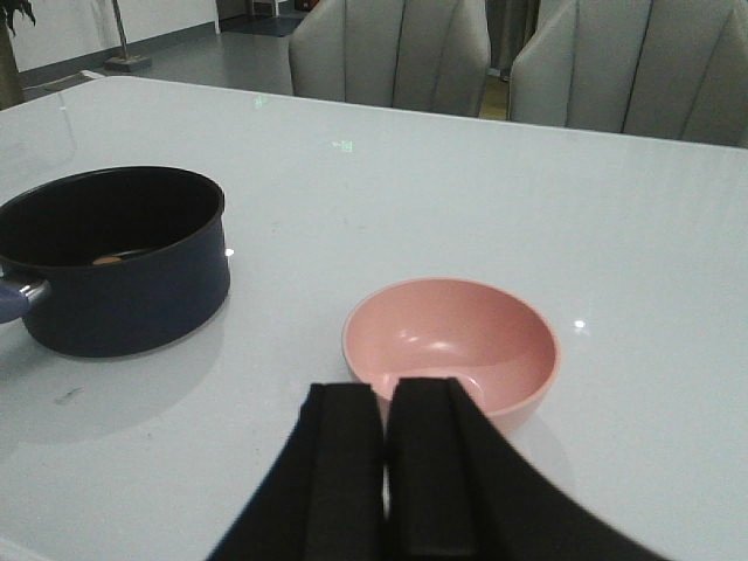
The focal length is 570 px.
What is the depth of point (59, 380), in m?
0.41
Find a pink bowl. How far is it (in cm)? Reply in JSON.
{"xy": [469, 332], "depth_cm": 41.2}
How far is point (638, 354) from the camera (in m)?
0.43
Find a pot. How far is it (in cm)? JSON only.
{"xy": [157, 277], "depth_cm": 39.5}
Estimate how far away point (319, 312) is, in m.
0.47
